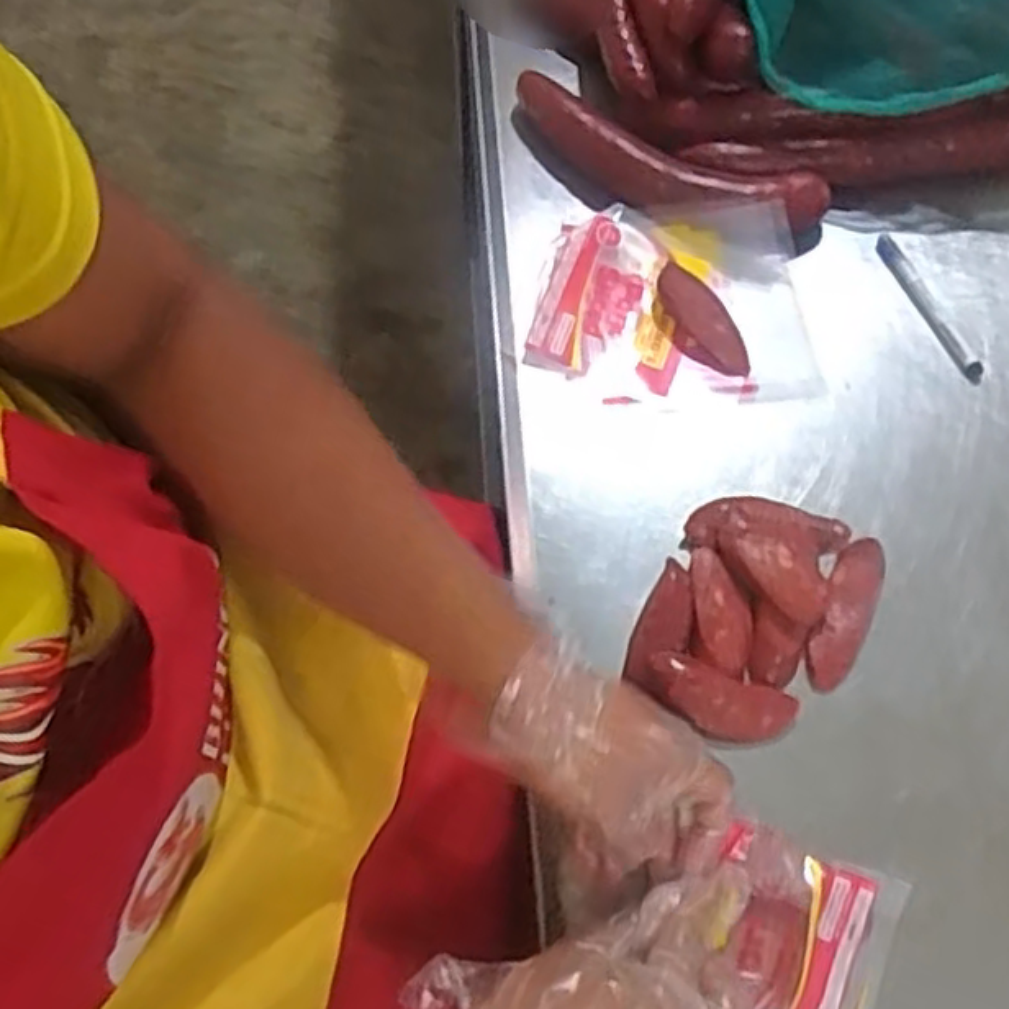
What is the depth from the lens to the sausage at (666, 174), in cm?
78.9
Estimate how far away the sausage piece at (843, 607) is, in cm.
65.3
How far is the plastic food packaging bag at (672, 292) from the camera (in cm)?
74.4
